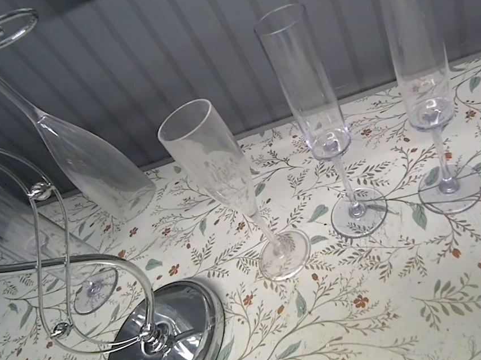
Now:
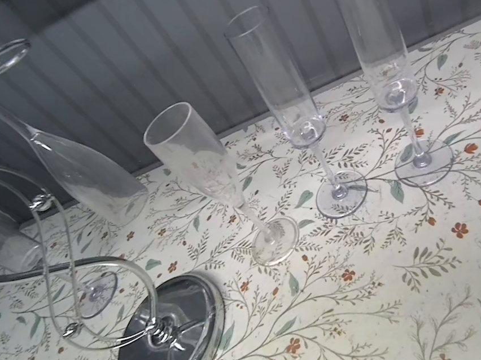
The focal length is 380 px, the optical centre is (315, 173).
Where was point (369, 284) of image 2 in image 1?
[383, 314]
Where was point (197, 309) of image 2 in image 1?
[196, 318]
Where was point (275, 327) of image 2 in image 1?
[277, 349]
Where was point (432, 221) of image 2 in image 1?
[456, 253]
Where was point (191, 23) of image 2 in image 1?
[217, 19]
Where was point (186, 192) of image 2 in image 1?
[195, 193]
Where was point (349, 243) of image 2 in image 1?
[364, 266]
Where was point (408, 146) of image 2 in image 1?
[434, 169]
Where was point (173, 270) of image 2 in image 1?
[173, 274]
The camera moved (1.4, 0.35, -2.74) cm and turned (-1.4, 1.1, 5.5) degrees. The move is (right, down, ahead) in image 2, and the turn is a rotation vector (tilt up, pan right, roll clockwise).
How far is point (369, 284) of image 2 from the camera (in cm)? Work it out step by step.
Same point in image 1: (383, 314)
Lens distortion: small, but non-square pixels can throw off triangulation
Depth by eye ≈ 40.6 cm
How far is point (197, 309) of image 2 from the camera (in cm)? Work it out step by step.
Same point in image 1: (196, 318)
Lens distortion: small, but non-square pixels can throw off triangulation
Depth by eye ≈ 46.2 cm
